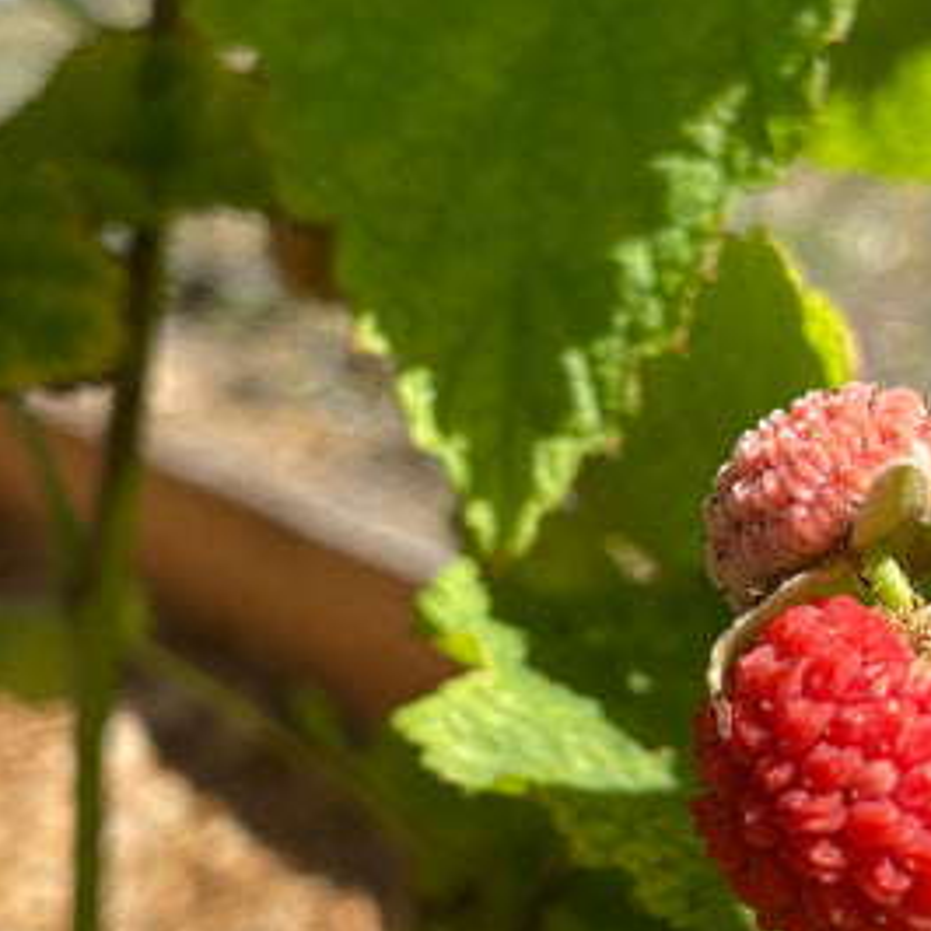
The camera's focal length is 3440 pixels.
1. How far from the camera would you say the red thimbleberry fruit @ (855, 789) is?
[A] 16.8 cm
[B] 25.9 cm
A
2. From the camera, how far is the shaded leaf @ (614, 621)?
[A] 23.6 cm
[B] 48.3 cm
A
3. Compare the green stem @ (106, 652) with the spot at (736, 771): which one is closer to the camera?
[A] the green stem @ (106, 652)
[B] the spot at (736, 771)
B
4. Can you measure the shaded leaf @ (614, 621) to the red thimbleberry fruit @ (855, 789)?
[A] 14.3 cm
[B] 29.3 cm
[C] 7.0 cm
C
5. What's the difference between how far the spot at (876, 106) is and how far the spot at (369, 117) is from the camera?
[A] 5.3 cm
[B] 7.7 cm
A
